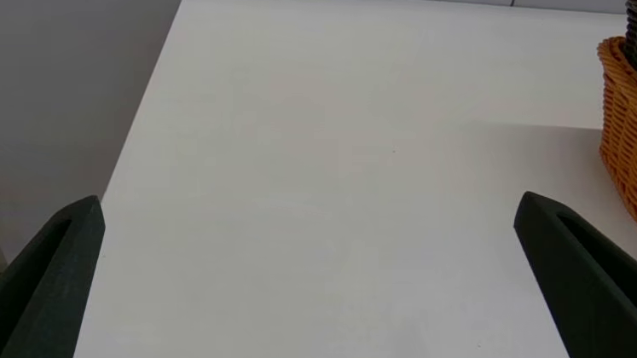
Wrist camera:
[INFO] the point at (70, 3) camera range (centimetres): 70.0
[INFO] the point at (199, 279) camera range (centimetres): 34.8
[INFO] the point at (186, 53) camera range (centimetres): 56.7
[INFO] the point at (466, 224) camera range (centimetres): 41.9
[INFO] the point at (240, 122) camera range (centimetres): 48.6
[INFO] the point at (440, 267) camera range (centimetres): 38.2
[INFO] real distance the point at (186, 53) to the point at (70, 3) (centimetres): 24.4
